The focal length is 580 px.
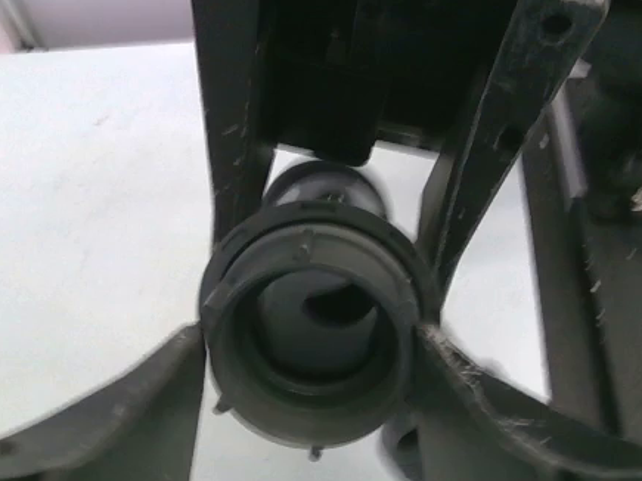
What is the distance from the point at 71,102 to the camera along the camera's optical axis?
72.5 centimetres

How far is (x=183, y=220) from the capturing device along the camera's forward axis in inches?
21.45

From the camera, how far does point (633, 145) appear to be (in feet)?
1.600

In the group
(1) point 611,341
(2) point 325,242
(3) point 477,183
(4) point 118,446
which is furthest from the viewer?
(1) point 611,341

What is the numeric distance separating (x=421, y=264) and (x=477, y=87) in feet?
0.176

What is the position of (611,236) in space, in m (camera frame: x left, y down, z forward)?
(-0.229, -0.003, 0.453)

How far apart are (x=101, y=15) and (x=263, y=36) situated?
0.813 meters

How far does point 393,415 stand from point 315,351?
0.090 feet

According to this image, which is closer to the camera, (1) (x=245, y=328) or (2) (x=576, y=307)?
(1) (x=245, y=328)

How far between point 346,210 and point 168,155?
503mm

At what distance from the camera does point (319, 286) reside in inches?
6.05

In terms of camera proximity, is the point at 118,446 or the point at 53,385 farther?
the point at 53,385

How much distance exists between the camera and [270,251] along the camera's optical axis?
0.463 ft

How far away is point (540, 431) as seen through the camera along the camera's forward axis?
0.078 metres

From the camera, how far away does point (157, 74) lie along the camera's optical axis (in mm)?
738

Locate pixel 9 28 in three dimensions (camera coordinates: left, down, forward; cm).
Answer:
(47.7, -32.4, 88.5)

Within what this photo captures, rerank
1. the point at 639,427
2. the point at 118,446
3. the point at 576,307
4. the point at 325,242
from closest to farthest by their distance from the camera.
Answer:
the point at 118,446 → the point at 325,242 → the point at 639,427 → the point at 576,307

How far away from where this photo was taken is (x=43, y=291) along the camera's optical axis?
506mm

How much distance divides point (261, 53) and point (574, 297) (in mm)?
348

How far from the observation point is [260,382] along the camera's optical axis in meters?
0.154

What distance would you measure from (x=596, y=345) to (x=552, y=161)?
0.646 ft

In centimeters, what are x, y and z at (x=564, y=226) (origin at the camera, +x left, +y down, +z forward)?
(-20.1, -1.1, 47.6)

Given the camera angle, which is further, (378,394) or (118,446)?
(378,394)
